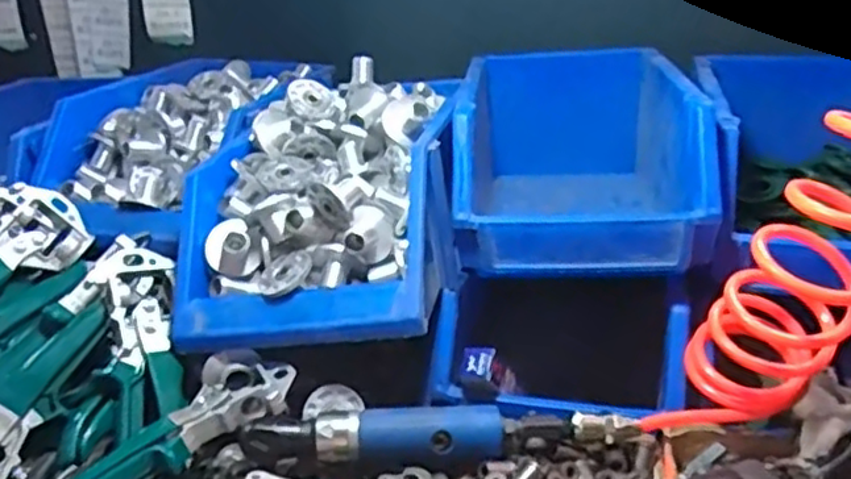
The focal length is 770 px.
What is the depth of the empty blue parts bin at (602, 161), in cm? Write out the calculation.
Endpoints: (452, 161), (719, 161)
Actual span ≈ 25.2 cm
Span in pixels = 719 − 452 = 267 px
Distance from the camera = focal length × actual span / span in pixels = 770 × 25.2 / 267 = 72.7 cm
